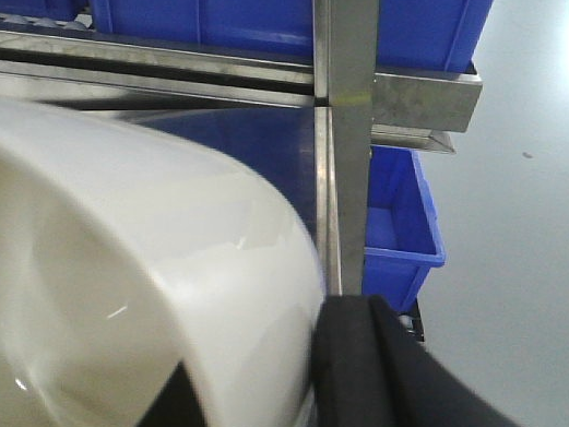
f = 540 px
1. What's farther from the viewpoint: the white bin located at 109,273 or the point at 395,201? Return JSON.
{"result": "point at 395,201"}
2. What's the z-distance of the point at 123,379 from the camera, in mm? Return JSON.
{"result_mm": 168}
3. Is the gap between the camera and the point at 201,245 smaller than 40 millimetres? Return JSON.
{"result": false}
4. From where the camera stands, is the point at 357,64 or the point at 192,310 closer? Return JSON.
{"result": "point at 192,310"}
